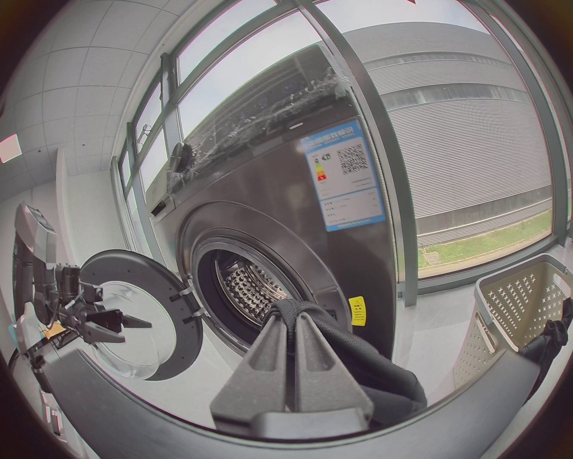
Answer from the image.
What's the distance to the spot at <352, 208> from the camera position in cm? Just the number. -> 16.2
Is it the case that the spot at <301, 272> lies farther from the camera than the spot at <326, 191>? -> Yes
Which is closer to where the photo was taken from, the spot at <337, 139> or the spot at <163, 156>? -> spot at <337, 139>
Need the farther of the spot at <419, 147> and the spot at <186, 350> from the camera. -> spot at <419, 147>
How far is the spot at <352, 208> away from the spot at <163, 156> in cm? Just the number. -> 211.7
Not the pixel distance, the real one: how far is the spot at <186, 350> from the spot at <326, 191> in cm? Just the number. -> 58.1
